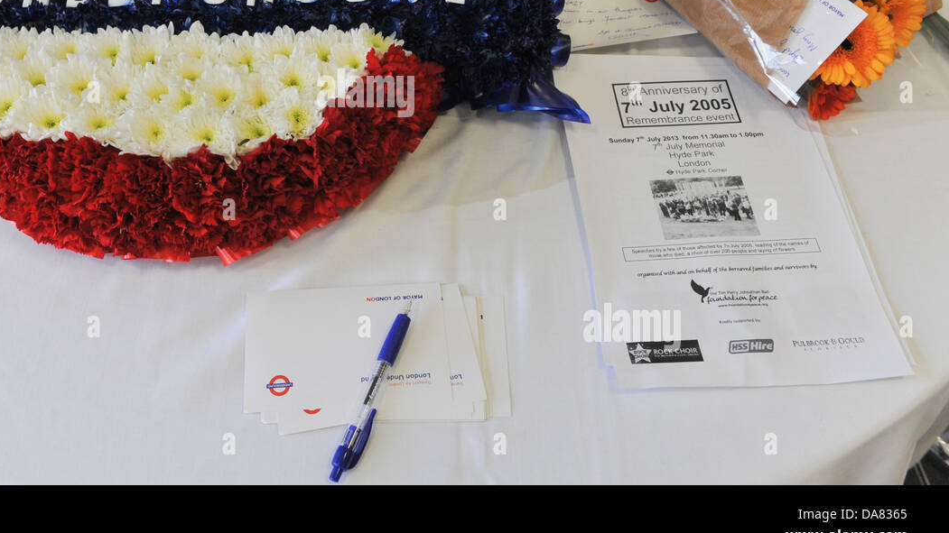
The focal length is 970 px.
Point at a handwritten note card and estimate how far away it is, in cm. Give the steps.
Location: (616, 13)
Endpoints: (564, 9), (694, 29)
Size in pixels = sqrt((694 - 564)^2 + (29 - 9)^2) = 132 px
Actual size: about 11.5 cm
Distance = focal length * actual size / size in pixels = 970 * 11.5 / 132 = 84.5 cm
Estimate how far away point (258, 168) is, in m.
0.69
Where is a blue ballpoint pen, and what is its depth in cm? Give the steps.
Location: (369, 399)
Endpoints: (337, 481), (409, 300)
Size in pixels = sqrt((409 - 337)^2 + (481 - 300)^2) = 195 px
Actual size: about 12.5 cm
Distance = focal length * actual size / size in pixels = 970 * 12.5 / 195 = 62.2 cm
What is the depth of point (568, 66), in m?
0.81
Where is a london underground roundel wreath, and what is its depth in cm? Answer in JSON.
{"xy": [192, 39], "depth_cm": 76.5}
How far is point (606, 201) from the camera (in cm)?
72.0
